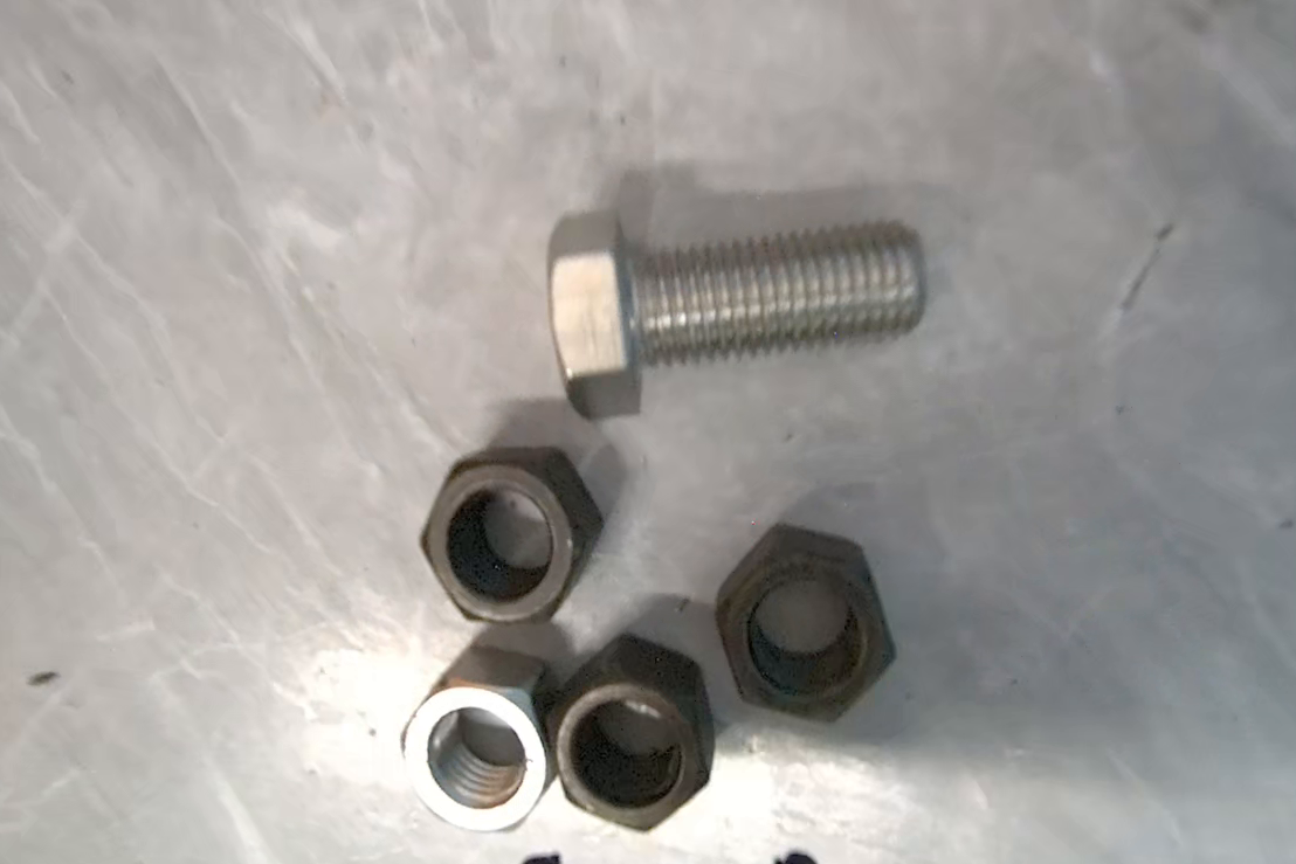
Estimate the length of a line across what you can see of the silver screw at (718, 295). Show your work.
Actual span ≈ 4.9 cm
Opposite edges: (550, 314), (926, 272)
Span in the image = √((926 - 550)² + (314 - 272)²) = 378 px
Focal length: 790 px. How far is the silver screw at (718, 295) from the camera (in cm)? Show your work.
Distance = focal length · actual span / span in the image = 790 · 4.9 / 378 = 10.2 cm
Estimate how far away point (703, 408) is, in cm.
12.4
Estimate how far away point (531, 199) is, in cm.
12.3
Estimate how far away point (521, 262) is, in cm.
12.4
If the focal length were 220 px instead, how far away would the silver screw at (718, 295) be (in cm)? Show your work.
Distance = focal length · actual span / span in the image = 220 · 4.9 / 378 = 2.9 cm
